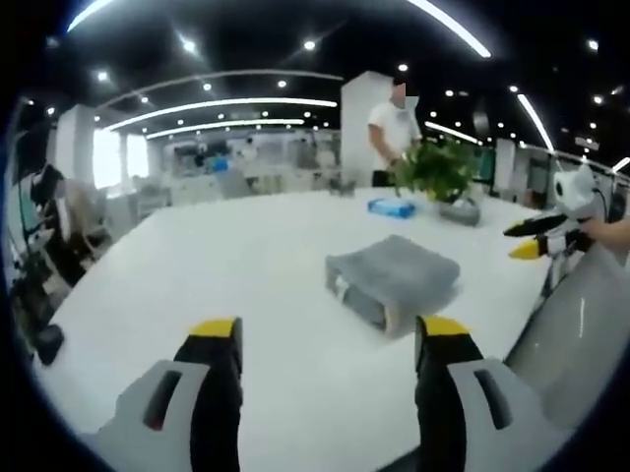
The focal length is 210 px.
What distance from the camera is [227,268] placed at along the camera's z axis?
1.265ft

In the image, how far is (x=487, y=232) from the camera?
0.609 metres

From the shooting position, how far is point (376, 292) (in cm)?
26.4

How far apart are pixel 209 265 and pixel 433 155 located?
83.6cm

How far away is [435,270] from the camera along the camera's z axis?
307 mm

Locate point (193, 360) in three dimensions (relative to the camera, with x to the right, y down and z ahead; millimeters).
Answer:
(-55, 54, 63)

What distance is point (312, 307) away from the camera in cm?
29.4

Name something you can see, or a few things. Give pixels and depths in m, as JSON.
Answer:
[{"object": "white table", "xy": [235, 275], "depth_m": 0.364}, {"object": "grey folded towel", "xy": [393, 277], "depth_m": 0.303}, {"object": "white shirt", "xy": [397, 129], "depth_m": 1.628}]

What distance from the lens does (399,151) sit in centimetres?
168.7

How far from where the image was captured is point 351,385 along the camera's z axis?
0.169 m

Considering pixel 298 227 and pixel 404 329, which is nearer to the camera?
pixel 404 329

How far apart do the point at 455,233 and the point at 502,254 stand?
0.186 meters

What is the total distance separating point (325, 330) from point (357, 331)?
0.138 ft

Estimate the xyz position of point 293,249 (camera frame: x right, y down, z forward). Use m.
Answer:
(-0.070, 0.041, 0.484)

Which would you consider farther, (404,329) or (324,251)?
(324,251)

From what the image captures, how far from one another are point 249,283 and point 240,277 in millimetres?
29

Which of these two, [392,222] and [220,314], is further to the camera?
[392,222]

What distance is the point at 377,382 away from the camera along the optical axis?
0.172m
